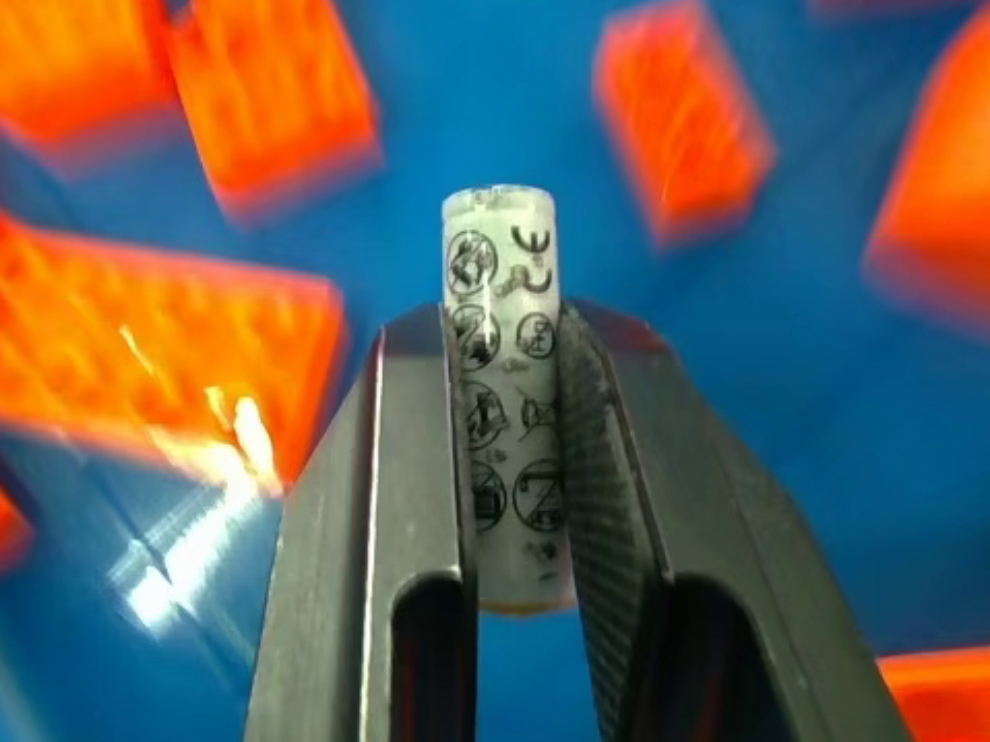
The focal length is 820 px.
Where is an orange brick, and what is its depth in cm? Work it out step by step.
Location: (670, 91)
Edges: (617, 143), (745, 89)
Apparent size = sqrt((745 - 617)^2 + (143 - 89)^2) = 139 px
True size: about 2.3 cm
Depth = focal length * true size / apparent size = 820 * 2.3 / 139 = 13.6 cm
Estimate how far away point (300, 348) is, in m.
0.13
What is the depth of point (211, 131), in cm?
14.9
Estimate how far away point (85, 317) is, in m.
0.14
